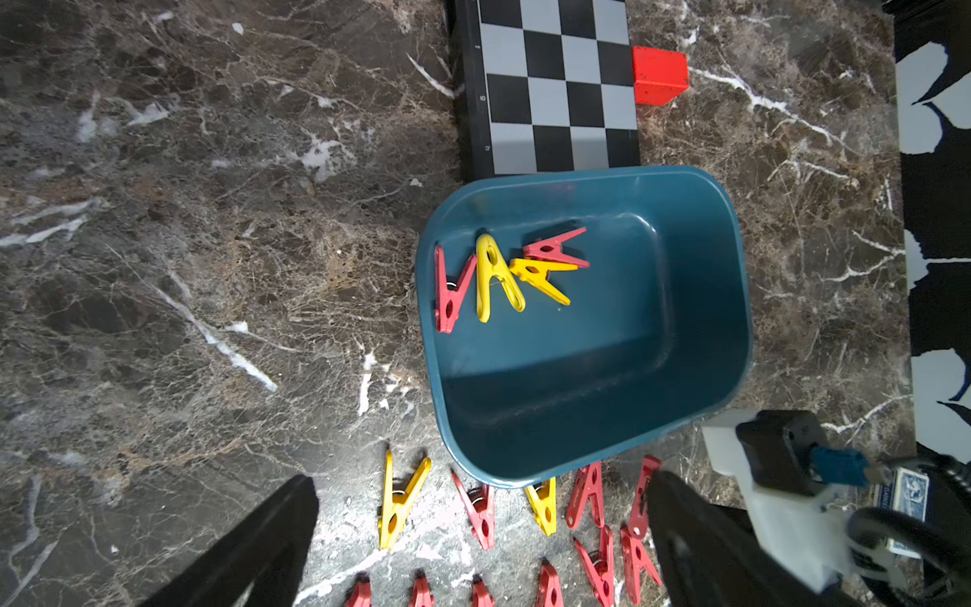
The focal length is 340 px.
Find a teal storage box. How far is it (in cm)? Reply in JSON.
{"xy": [605, 367], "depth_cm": 28.8}
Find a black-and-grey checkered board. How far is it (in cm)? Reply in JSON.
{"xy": [557, 89], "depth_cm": 25.1}
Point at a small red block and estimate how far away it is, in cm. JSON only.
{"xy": [658, 74], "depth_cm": 28.3}
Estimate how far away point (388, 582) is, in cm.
23.1
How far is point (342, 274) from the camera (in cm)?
22.7
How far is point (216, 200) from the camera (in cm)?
20.6
